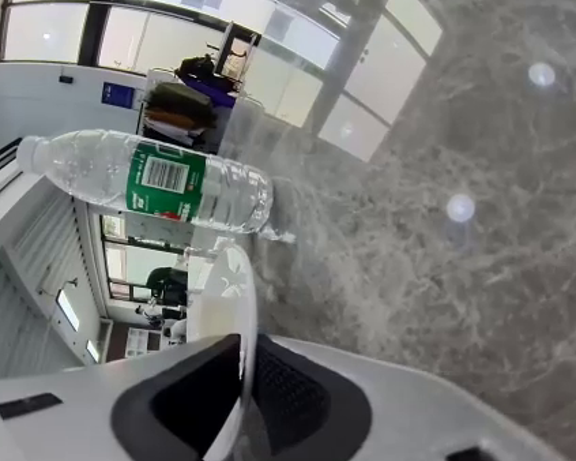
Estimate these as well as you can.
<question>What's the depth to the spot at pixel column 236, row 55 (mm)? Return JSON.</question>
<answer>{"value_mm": 2191}</answer>
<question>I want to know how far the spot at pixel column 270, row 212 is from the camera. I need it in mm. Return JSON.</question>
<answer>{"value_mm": 187}</answer>
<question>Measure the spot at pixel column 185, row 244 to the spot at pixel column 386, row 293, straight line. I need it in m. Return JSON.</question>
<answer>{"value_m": 3.743}</answer>
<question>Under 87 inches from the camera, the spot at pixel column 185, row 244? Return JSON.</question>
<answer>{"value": false}</answer>
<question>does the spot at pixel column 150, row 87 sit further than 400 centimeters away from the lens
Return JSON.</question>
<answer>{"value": false}</answer>
